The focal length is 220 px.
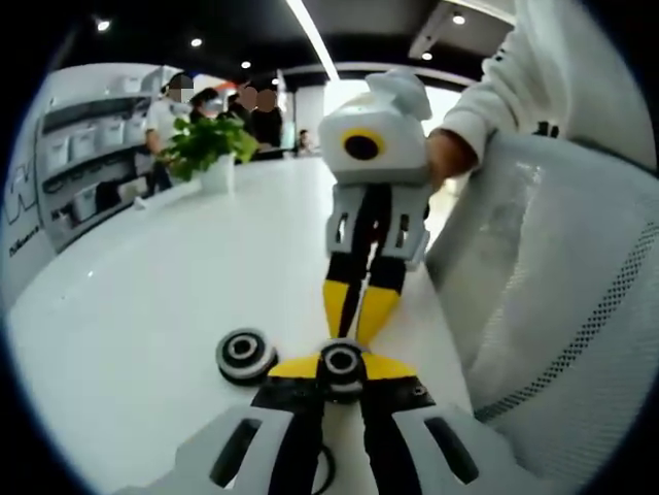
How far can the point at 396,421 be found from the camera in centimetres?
5.1

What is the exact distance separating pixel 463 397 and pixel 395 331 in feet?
0.255

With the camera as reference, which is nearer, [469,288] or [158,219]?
[469,288]

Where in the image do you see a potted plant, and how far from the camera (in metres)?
(204, 144), 0.554 metres

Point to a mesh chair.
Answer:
(577, 341)

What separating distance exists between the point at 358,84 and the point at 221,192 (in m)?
4.956

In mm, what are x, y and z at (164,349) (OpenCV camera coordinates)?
(-148, 82, 132)

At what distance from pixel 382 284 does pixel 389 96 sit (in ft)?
0.411

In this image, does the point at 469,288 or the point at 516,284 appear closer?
the point at 516,284

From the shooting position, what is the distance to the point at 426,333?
0.519 feet

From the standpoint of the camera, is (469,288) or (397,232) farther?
(469,288)

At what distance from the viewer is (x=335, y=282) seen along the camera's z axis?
0.156 metres

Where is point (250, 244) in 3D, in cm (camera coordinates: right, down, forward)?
(-12.5, -1.2, 30.3)

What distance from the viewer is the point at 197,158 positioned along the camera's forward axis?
0.567m

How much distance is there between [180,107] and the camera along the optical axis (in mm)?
1007

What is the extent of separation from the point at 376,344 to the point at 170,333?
0.596 feet

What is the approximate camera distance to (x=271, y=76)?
3394mm

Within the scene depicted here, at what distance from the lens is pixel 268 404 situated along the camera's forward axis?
0.195 feet

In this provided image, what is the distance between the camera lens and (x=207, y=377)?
0.118 metres
